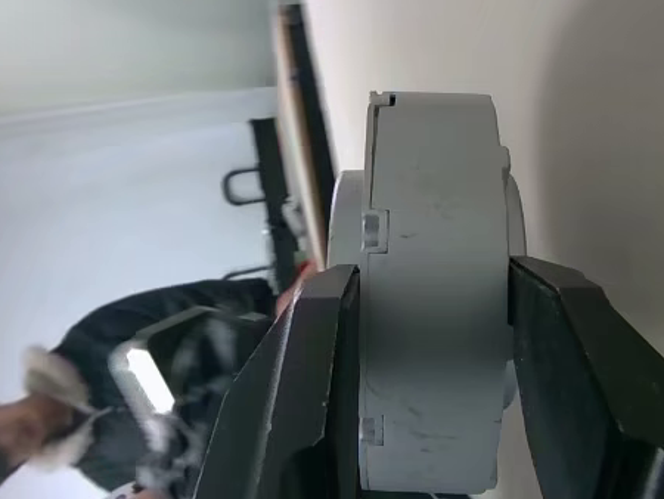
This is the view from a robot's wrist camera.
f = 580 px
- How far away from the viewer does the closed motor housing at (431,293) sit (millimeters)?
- around 93 mm
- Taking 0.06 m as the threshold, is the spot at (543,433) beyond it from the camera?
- yes
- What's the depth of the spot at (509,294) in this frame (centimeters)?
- around 9.4 cm
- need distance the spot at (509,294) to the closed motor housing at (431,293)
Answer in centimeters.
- around 1.3 cm
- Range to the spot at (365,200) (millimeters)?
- around 99 mm
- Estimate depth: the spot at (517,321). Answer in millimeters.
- around 91 mm
